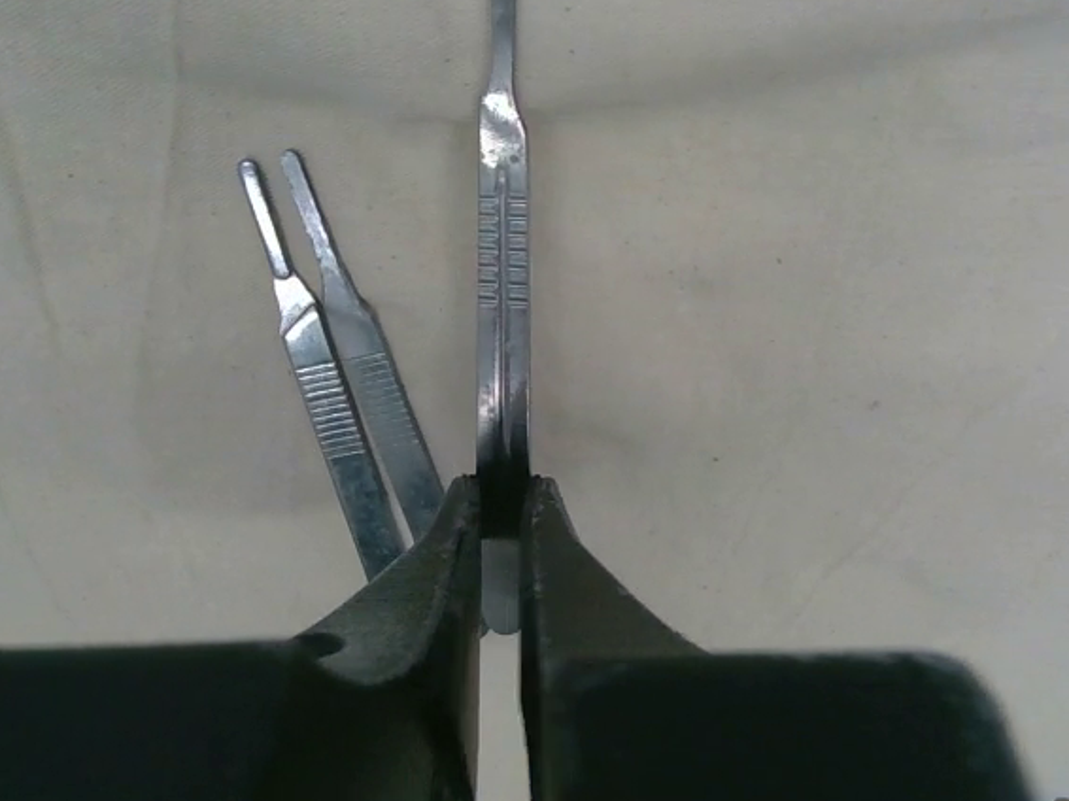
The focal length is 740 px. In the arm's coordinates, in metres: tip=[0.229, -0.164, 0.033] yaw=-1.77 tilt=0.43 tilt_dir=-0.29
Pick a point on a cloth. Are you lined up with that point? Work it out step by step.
Cloth: pixel (839, 142)
Spot straight below the gripper: (511, 464)
Offset right in the image ≈ 0.065 m
Offset up in the image ≈ 0.065 m
Image right, in the arm's axes = (cos(yaw), sin(yaw)) = (cos(-1.77), sin(-1.77)) = (-0.198, -0.980)
Image up, in the arm's axes = (-sin(yaw), cos(yaw)) = (0.980, -0.198)
Move = offset right × image right + offset up × image up = 0.065 × (-0.198, -0.980) + 0.065 × (0.980, -0.198) = (0.051, -0.077) m
Target = tip + move = (0.229, -0.164) + (0.051, -0.077) = (0.280, -0.241) m
Length of the move = √(0.051² + (-0.077)²) = 0.092 m
Lined up (within 0.02 m)? 0.092 ≥ 0.02, so no
